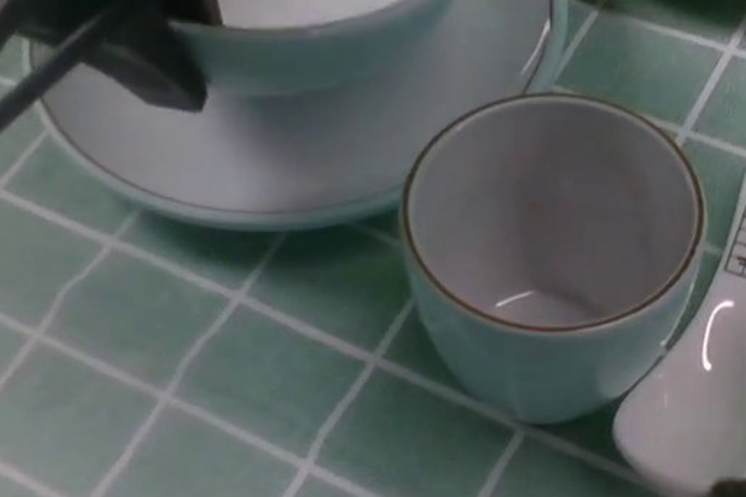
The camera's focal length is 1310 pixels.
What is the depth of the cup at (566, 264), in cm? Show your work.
True size ≈ 8.2 cm
Endpoints: (487, 105), (629, 389)
Size in pixels = √((629 - 487)² + (389 - 105)²) = 318 px
Depth = focal length · true size / size in pixels = 1310 · 8.2 / 318 = 33.8 cm
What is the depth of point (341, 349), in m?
0.386
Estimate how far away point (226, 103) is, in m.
0.431
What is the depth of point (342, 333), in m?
0.389
